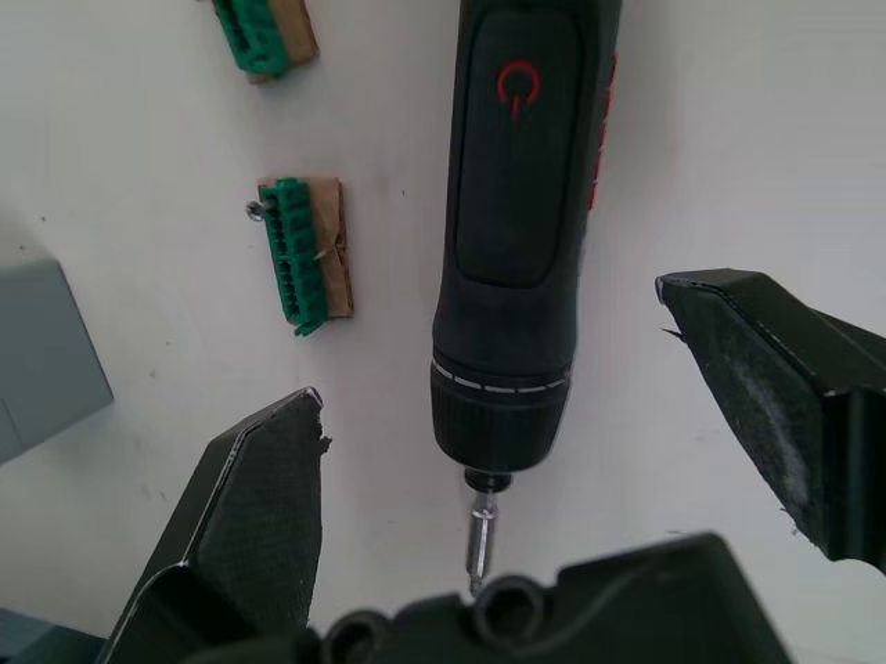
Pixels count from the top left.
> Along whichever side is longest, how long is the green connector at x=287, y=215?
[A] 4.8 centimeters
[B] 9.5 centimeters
A
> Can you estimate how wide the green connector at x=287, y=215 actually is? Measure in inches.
0.5 inches
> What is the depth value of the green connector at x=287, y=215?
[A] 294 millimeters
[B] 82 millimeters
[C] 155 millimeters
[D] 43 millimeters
C
